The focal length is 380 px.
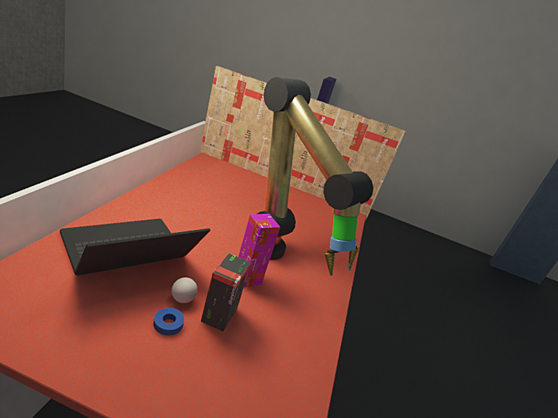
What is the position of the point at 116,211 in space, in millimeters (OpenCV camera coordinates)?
(-554, 8, 1284)

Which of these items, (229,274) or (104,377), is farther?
(229,274)

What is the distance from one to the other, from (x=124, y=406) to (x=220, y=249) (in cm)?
59.4

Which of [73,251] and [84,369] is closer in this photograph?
[84,369]

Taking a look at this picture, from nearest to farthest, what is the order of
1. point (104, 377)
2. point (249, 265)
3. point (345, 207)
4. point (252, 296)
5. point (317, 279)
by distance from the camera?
point (104, 377)
point (249, 265)
point (345, 207)
point (252, 296)
point (317, 279)

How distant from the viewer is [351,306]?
2.458 meters

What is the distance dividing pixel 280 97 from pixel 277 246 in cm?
49.5

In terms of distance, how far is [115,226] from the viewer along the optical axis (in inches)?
46.96

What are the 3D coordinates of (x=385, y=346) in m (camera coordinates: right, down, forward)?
(0.625, 0.809, 2.216)

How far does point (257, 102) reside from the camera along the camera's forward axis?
1763mm

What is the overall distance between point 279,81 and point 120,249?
24.93 inches

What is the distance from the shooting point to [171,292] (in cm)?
102.4

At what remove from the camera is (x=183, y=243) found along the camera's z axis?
1052 millimetres

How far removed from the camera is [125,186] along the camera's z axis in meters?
1.402

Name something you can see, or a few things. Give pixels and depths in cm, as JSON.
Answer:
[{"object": "box", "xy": [225, 291], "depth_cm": 90.3}, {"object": "laptop", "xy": [125, 248], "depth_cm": 93.1}]

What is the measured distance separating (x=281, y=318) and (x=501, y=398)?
1.792 m

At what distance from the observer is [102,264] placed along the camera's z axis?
0.977m

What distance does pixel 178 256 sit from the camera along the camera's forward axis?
114.6cm
